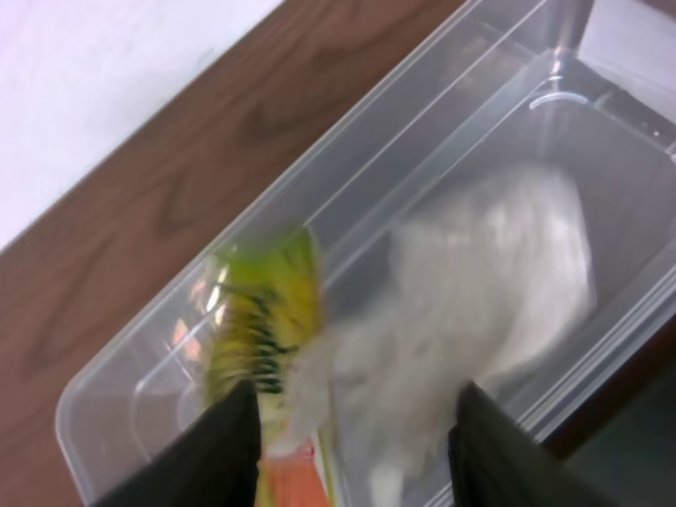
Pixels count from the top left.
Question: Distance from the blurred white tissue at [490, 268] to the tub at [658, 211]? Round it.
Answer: 4 inches

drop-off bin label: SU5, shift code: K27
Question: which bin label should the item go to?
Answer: It should go to bin SU5.

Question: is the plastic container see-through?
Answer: yes, it's clear

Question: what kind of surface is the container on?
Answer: It's on a brown, wood-look surface.

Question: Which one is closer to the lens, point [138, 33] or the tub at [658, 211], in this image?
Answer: The tub at [658, 211]

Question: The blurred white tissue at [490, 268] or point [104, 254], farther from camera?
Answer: Point [104, 254]

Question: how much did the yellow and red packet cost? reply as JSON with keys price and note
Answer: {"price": null, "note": "can't tell the price from a photo"}

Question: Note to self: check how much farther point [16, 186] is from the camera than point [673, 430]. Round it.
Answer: 5 inches

